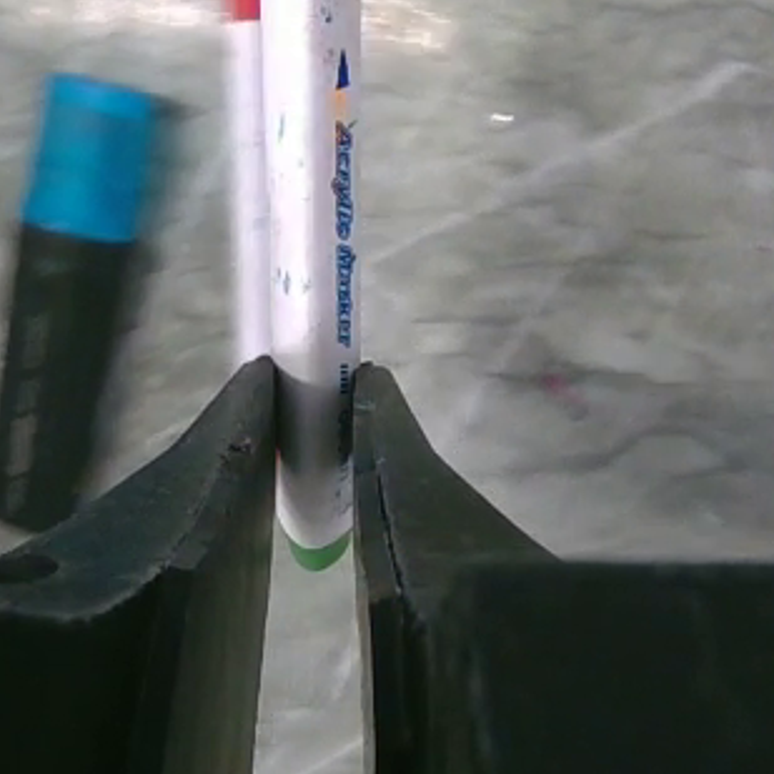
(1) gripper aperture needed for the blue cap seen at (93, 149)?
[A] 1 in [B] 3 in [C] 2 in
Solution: A
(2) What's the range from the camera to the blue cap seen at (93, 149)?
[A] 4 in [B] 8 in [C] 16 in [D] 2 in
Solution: B
